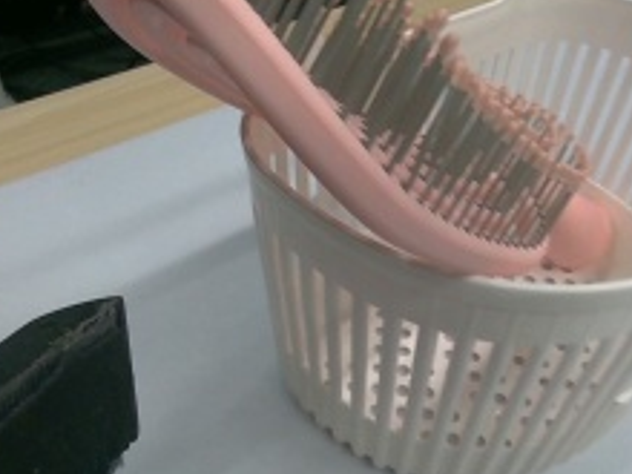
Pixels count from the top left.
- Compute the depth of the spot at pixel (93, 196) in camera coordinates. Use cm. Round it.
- 29 cm
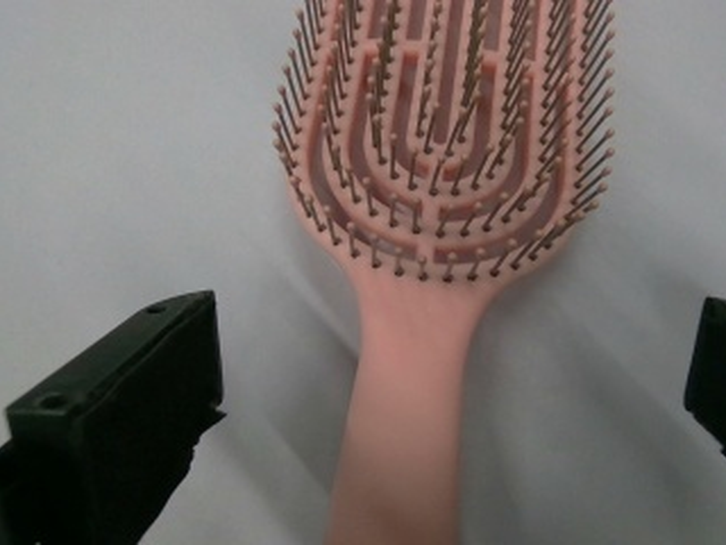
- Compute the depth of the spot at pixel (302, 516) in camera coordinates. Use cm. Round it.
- 11 cm
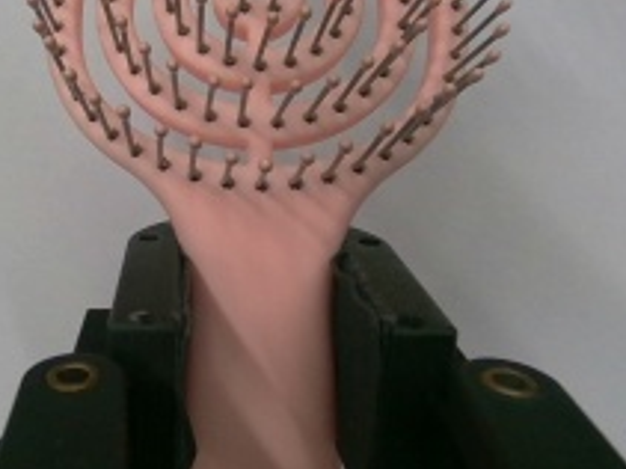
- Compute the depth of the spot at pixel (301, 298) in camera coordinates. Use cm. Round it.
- 9 cm
